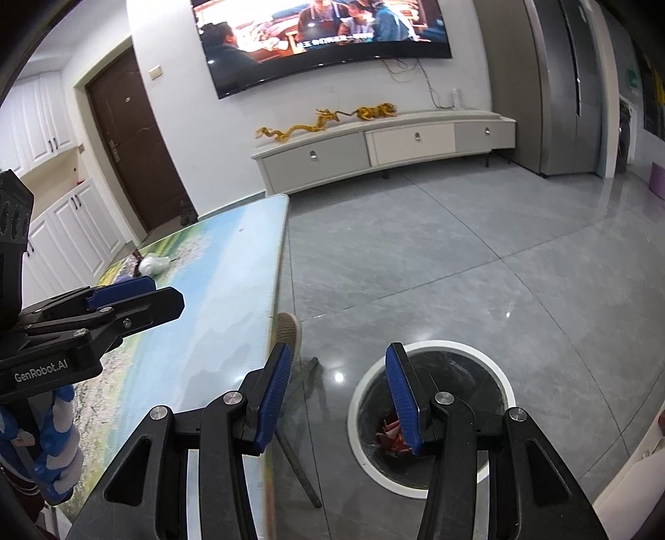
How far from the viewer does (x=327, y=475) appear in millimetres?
469

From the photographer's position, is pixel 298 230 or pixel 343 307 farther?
pixel 298 230

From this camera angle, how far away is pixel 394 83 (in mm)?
1287

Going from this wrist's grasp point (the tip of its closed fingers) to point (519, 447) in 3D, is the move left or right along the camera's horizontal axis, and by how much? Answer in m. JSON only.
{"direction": "right", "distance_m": 0.052}

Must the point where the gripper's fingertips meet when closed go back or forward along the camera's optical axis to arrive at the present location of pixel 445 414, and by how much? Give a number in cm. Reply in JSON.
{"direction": "back", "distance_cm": 6.0}

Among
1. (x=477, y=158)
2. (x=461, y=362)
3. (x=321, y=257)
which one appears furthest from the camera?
(x=477, y=158)

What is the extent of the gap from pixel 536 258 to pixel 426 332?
58.8 cm

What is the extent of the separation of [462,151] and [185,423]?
6.043 feet

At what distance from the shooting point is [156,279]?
1.152 feet

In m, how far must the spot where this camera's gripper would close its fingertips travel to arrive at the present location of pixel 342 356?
0.605

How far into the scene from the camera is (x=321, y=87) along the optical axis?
1.250m

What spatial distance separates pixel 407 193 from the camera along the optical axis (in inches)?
53.37

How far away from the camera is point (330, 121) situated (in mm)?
1349

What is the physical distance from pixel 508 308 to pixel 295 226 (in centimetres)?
107.5

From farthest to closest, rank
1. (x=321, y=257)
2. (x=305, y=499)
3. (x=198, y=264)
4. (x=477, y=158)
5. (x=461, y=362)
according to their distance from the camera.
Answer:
1. (x=477, y=158)
2. (x=321, y=257)
3. (x=305, y=499)
4. (x=461, y=362)
5. (x=198, y=264)

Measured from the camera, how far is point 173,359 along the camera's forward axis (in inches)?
8.57

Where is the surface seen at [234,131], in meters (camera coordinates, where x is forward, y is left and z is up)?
(1.337, 0.662, 0.973)

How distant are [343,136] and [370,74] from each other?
55.8 cm

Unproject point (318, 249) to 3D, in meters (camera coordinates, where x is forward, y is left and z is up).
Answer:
(1.123, 0.086, 0.148)

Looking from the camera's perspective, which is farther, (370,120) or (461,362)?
(370,120)

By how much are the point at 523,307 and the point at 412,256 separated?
0.460m

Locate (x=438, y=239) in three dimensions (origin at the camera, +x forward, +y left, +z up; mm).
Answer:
(997, -415, 181)

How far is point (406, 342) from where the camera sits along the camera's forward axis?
2.282ft

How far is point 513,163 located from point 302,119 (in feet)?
5.294

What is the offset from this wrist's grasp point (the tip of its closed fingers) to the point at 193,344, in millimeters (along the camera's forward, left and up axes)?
(99, 150, -27)

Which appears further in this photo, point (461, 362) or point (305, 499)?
point (305, 499)

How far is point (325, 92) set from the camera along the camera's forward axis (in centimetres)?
127.6
